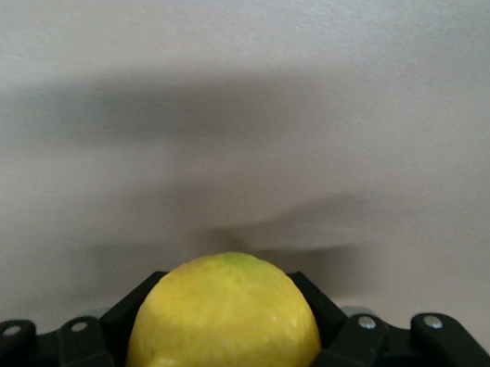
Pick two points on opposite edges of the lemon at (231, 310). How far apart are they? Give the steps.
Real span ≈ 5.5 cm
Edge pixels: (139, 310), (311, 310)
Span in the image = 311 - 139 = 172 px
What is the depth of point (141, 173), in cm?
15.8
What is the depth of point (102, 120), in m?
0.15
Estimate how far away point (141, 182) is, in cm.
15.9
